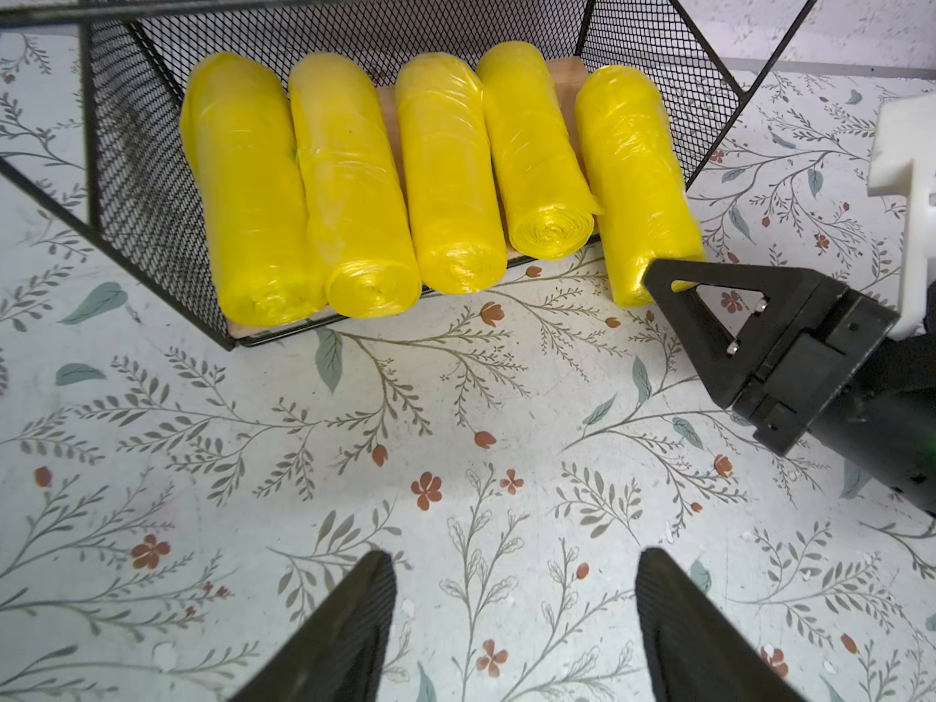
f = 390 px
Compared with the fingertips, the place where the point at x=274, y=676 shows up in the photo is lower.
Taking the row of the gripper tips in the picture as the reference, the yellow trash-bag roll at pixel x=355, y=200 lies above it.
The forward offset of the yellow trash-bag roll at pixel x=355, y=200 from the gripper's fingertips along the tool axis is 0.13m.
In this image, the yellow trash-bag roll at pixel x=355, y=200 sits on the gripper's left.
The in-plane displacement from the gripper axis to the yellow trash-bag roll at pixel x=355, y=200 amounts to 0.08m left and 0.06m up.
